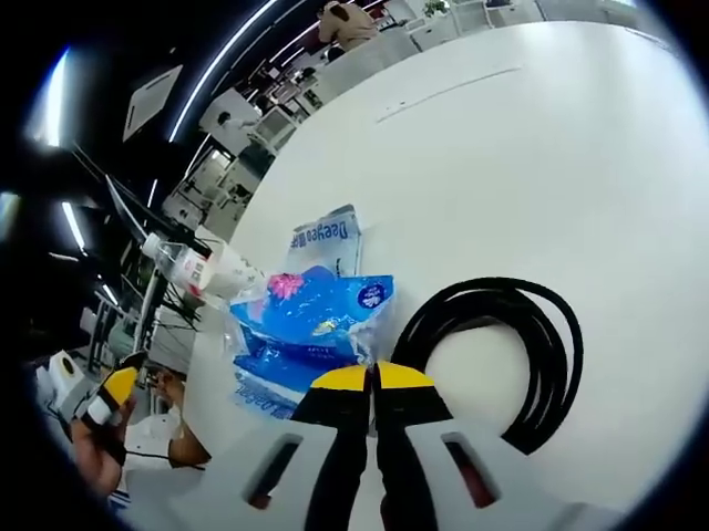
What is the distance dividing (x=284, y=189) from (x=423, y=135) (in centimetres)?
32.5

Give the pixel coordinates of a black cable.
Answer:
[510, 349]

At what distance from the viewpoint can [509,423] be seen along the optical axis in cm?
8.2

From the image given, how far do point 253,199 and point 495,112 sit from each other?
2.128 feet

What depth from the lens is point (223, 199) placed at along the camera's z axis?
390.8 cm

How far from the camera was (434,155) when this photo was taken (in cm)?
23.0

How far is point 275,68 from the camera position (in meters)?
2.300

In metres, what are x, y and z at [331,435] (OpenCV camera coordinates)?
(-0.010, 0.053, 0.055)

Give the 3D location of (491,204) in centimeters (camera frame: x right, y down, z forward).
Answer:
(9.7, -4.2, 16.0)

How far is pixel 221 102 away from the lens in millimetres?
3103

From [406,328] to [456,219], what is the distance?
92 mm

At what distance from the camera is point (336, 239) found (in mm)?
226

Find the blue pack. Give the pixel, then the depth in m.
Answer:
(315, 308), 0.148 m

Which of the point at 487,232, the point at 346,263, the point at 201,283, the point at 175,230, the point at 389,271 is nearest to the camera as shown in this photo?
the point at 487,232

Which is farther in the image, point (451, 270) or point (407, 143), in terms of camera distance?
point (407, 143)

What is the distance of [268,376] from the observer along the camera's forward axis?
14.6cm

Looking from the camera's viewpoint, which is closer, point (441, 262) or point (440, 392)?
point (440, 392)

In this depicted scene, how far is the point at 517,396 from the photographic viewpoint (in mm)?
88
